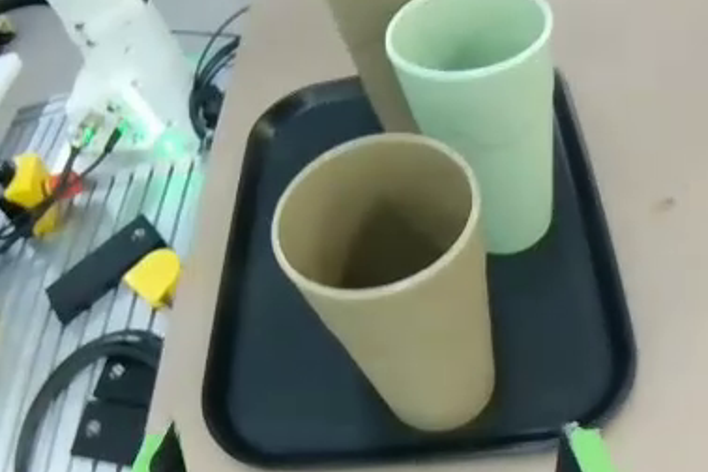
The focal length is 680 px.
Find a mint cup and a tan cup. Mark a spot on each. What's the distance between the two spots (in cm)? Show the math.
Mint cup: pixel (465, 44), depth ≈ 37.9 cm
Tan cup: pixel (379, 240), depth ≈ 34.0 cm
Gap in the image plane ≈ 12.6 cm
Depth gap = 37.9 - 34.0 = 3.9 cm
Straight-line distance = √(gap in the image plane² + depth gap²) = √(12.6² + 3.9²) = 13.2 cm
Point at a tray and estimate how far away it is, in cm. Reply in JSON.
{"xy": [287, 399], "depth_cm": 40.5}
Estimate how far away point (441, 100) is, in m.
0.326
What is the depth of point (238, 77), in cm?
64.5
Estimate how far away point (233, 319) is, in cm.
45.6
